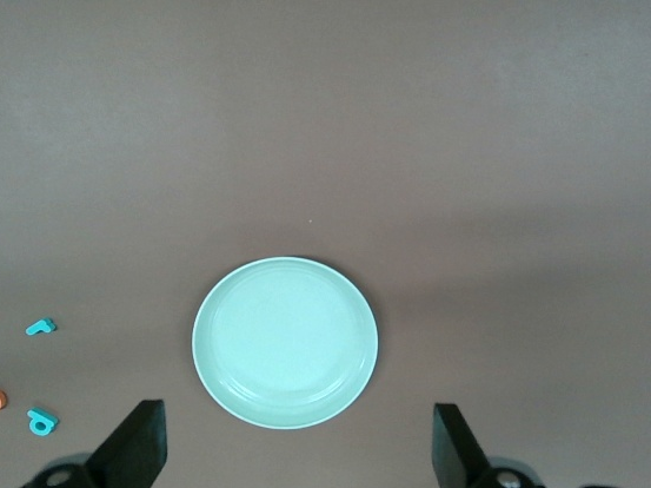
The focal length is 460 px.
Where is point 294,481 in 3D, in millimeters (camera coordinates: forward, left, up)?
(550, 37, -289)

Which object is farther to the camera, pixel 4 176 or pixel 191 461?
pixel 191 461

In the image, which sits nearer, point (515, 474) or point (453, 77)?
point (515, 474)

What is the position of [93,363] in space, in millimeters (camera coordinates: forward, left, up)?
(514, 261, -135)

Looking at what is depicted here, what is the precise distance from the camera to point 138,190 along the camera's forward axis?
1.561 feet

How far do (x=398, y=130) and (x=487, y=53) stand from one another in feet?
0.38

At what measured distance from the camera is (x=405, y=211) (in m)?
0.48

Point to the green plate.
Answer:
(285, 343)

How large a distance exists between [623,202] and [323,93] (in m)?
0.34

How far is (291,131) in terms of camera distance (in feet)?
1.53

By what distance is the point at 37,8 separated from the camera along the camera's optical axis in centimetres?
44.0

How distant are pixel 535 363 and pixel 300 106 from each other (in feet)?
1.28

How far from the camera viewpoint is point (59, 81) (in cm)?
45.3

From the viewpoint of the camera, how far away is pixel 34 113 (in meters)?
0.46

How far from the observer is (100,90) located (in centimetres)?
45.5

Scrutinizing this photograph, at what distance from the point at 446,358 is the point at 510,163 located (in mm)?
228

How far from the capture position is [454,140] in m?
0.47

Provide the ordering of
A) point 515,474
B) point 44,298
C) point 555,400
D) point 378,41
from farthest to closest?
point 555,400, point 44,298, point 378,41, point 515,474
